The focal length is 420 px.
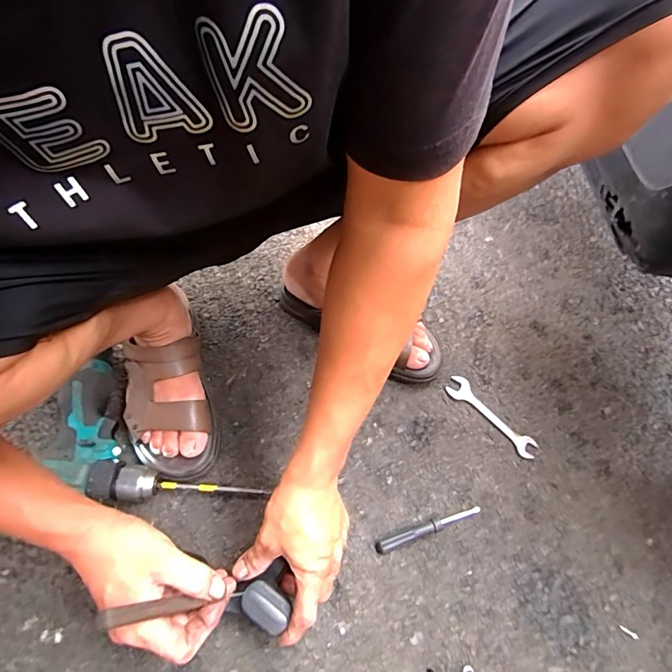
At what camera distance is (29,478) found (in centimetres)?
32.2

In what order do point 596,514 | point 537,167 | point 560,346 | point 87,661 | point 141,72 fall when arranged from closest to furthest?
point 141,72, point 537,167, point 87,661, point 596,514, point 560,346

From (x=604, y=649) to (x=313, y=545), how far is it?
13.62 inches

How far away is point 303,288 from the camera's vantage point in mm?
572

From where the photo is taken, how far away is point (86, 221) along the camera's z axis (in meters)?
0.22

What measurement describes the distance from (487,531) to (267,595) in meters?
0.27

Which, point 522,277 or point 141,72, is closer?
point 141,72

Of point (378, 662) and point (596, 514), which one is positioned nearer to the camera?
point (378, 662)

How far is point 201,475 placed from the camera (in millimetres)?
492

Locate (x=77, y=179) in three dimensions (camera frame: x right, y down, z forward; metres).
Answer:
(-0.130, -0.079, 0.209)

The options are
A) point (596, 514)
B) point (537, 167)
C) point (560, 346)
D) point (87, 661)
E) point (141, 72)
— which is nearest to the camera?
point (141, 72)

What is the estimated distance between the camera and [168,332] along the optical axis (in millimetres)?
499

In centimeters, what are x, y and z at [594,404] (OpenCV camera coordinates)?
(36.4, 9.7, 58.4)

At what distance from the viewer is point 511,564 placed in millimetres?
476

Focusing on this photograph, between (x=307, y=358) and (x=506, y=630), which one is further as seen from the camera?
(x=307, y=358)

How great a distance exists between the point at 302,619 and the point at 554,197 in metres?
0.81

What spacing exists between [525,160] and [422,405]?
34.1cm

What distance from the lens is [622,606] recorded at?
0.46 m

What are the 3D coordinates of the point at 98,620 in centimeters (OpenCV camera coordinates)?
(-24.1, 28.9, 42.3)

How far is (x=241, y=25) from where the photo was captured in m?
0.15

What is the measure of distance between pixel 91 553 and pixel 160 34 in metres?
0.34

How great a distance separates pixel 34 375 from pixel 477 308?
1.901 feet

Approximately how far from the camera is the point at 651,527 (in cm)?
50.2
